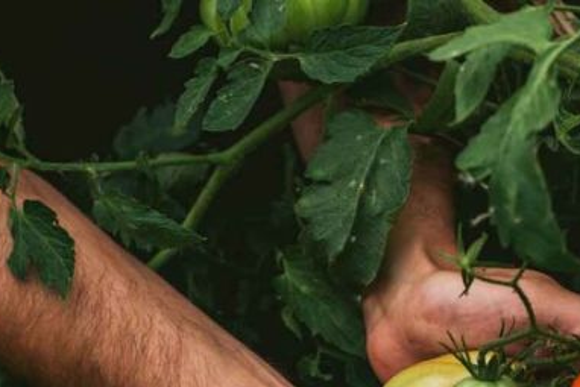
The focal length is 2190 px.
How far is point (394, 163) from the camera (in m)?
1.178
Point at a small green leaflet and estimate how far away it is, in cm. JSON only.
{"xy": [356, 193], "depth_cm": 118.3}
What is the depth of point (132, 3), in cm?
154.5
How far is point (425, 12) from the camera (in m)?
1.180
